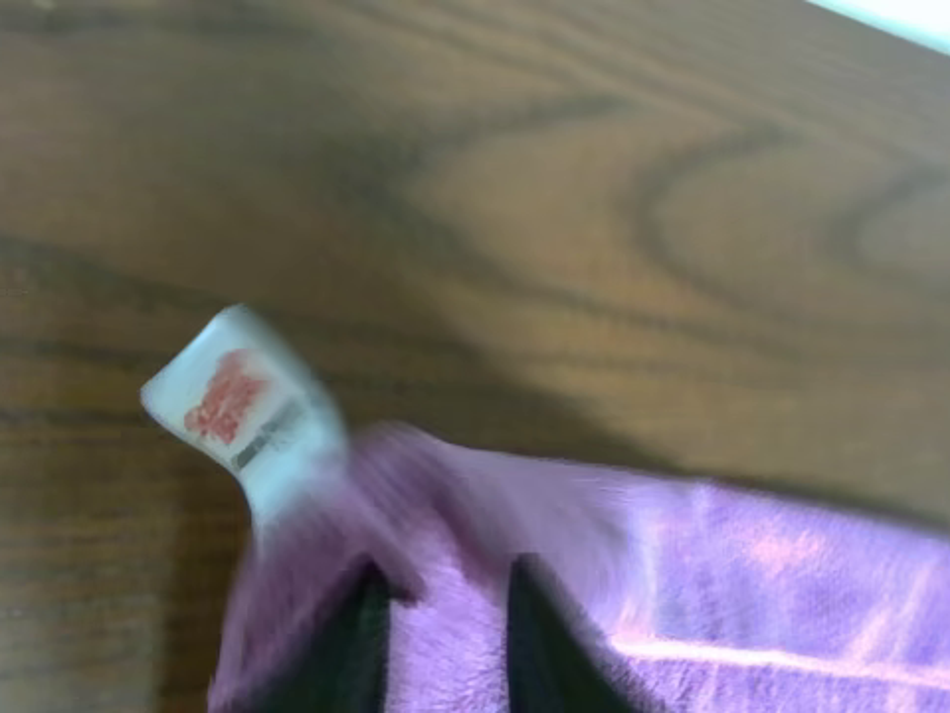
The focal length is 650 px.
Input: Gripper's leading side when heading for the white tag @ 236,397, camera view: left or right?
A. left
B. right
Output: A
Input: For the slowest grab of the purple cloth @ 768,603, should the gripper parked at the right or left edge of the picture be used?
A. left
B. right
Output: A
